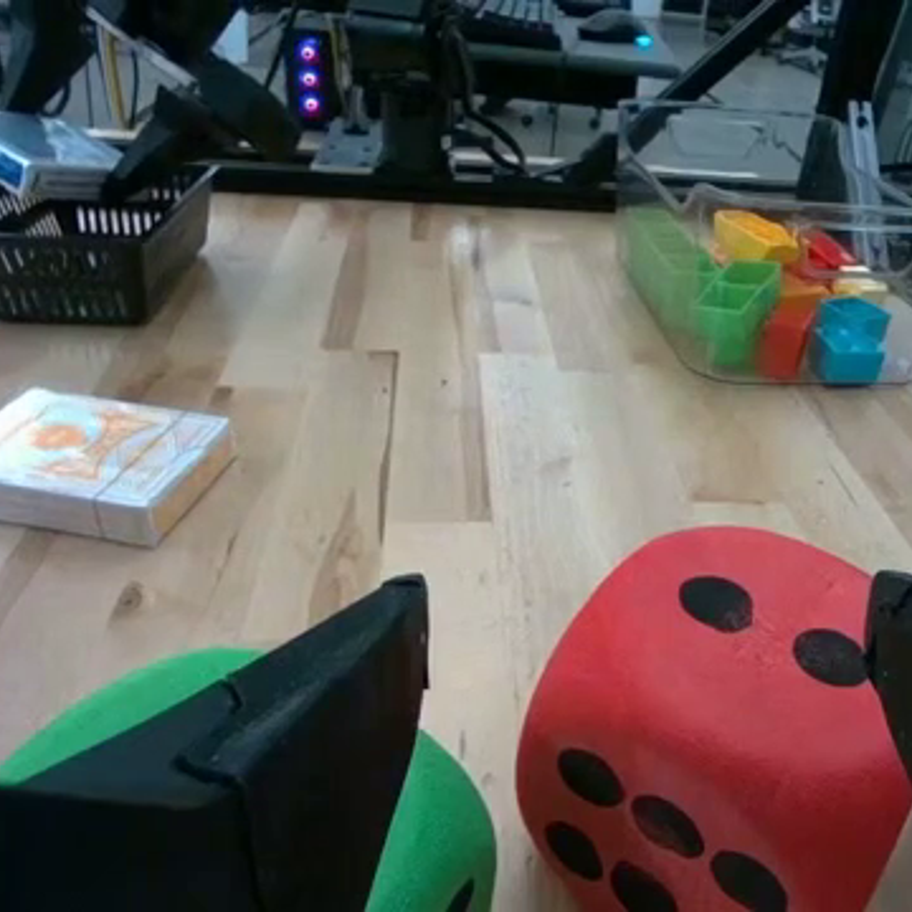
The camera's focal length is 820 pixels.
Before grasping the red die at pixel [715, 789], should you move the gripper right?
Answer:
Yes.
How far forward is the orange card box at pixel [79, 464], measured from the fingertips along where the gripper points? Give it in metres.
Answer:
0.195 m.
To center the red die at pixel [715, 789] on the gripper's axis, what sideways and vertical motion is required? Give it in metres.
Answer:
Right 0.016 m, down 0.056 m.
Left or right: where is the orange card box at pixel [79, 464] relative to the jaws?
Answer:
Left.
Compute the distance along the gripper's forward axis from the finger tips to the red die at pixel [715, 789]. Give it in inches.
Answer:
1.1 in.
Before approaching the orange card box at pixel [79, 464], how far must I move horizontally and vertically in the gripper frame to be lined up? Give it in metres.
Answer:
Left 0.202 m, down 0.051 m.
